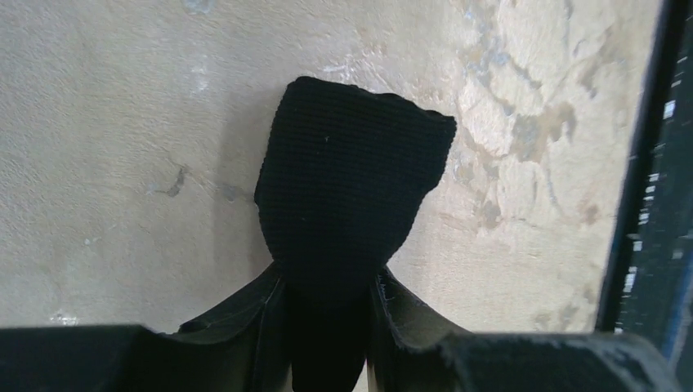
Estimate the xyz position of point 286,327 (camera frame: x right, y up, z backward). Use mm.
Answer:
(-16, -33, -89)

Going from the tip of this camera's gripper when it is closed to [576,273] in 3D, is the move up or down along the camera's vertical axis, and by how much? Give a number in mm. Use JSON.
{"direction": "down", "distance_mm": 24}

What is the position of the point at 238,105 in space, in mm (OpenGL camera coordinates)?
(-43, 35, -134)

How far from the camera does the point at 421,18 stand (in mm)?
154

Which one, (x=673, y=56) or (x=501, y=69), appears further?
(x=673, y=56)

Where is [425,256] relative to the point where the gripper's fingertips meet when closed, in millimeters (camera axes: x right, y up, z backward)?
(45, -5, -30)

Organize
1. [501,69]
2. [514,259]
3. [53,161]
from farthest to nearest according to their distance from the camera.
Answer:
1. [514,259]
2. [501,69]
3. [53,161]

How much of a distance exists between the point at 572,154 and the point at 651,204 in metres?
0.08

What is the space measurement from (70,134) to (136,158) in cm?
2.0

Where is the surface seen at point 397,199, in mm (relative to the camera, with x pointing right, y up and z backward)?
(14, -1, -106)

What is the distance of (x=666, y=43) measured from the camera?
213 mm

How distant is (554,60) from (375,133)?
0.14 meters

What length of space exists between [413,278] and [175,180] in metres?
0.12

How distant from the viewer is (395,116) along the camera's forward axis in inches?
4.00

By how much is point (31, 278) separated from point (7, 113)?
55mm

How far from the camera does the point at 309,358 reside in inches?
4.26

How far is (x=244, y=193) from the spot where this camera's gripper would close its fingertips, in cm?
4.5

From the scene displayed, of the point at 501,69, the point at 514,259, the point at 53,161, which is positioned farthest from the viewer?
the point at 514,259

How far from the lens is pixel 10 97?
4.31 inches

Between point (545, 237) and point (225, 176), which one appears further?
point (545, 237)

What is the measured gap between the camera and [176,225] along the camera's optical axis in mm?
134

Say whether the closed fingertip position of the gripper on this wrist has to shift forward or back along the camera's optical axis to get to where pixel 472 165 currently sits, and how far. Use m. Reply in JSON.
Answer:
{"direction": "forward", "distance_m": 0.030}

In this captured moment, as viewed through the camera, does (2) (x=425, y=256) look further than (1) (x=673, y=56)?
No

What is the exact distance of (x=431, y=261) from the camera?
0.18 meters

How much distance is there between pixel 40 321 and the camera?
0.405ft

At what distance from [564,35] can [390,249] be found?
0.530ft

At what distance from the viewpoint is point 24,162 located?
114 mm
